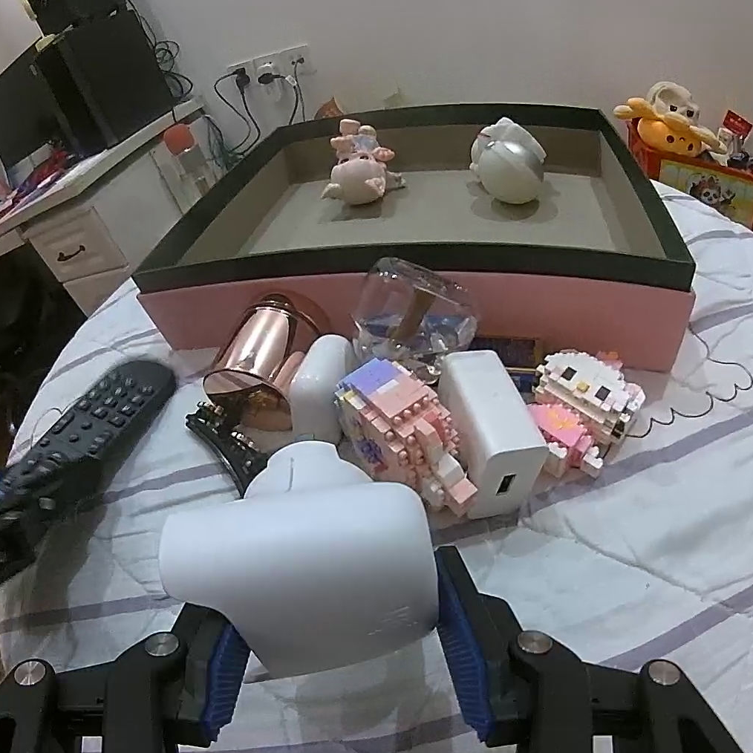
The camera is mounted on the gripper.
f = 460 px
Keeping the white charger at (491, 433) visible while masking the black hair clip at (227, 440), from which side of the image should a card slide in: left or right?
(A) left
(B) right
(A) left
If the black hair clip at (227, 440) and the white charger at (491, 433) are sorted by x with reverse=True, which ends up last, the white charger at (491, 433) or the black hair clip at (227, 440)?
(A) the black hair clip
(B) the white charger
(A) the black hair clip
